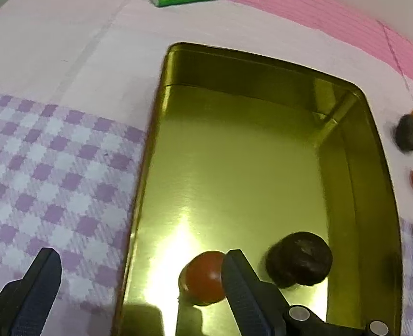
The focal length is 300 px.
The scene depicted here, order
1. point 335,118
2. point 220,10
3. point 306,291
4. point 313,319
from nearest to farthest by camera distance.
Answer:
point 313,319 < point 306,291 < point 335,118 < point 220,10

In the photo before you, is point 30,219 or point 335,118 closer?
point 30,219

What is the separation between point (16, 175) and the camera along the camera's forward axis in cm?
18.4

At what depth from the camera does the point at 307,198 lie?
22.3 centimetres

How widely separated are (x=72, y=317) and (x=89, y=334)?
1.5cm

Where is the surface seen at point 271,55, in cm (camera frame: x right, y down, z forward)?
(7.5, -12.1, 30.5)

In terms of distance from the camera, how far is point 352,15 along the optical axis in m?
0.419

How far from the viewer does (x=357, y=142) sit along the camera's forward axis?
0.772 ft

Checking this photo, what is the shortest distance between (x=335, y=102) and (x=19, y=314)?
27.3 centimetres

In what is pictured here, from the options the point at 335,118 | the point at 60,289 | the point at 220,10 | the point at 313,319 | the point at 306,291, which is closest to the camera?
the point at 313,319

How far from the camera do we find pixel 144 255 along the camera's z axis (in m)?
0.178

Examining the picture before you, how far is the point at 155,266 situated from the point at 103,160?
0.084m

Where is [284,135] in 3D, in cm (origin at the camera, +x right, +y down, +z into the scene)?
(6.7, -2.7, 24.8)

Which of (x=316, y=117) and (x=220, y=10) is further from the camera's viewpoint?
(x=220, y=10)

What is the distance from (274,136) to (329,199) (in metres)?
0.069

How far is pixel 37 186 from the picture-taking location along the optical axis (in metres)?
0.184

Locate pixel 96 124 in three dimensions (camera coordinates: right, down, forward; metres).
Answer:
(-0.084, -0.034, 0.217)

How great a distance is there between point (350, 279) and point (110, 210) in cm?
18.6

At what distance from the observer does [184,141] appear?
0.224 metres

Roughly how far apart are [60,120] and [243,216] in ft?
0.518

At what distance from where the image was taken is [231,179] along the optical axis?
0.712ft

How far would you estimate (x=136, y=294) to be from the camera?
0.165 m

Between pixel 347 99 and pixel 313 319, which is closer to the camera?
pixel 313 319
